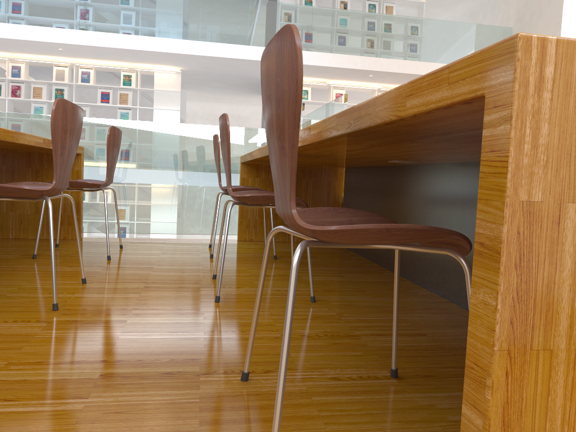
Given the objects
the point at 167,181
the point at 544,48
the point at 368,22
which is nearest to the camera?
the point at 544,48

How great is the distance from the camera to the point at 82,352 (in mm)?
1267

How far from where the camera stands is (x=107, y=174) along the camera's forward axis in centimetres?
265

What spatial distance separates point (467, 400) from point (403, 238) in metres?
0.31

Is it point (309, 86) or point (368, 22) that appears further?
point (309, 86)

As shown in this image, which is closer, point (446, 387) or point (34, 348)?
point (446, 387)

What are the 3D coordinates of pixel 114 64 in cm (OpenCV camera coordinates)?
(-308, -269, 887)

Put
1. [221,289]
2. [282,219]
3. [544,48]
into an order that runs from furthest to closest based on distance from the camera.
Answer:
[221,289] → [282,219] → [544,48]

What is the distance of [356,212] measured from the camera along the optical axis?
1122 millimetres

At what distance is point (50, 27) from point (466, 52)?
682cm

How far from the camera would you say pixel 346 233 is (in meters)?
0.76

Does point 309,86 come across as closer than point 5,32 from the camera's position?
No

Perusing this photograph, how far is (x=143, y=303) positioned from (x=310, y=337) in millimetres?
649

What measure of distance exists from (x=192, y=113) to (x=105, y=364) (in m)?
12.5

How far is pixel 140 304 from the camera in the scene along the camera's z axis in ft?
5.73

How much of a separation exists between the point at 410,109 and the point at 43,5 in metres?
8.44

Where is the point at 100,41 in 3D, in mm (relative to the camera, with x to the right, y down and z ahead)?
(-2867, -2669, 7623)

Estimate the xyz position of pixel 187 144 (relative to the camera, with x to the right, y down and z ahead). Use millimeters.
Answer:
(-705, -501, 3484)

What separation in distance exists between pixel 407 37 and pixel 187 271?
7.48 m

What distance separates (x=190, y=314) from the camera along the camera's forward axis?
1.66 metres

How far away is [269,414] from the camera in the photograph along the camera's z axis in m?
0.98

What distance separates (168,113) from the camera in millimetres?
9039

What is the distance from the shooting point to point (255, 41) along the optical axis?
8128 mm
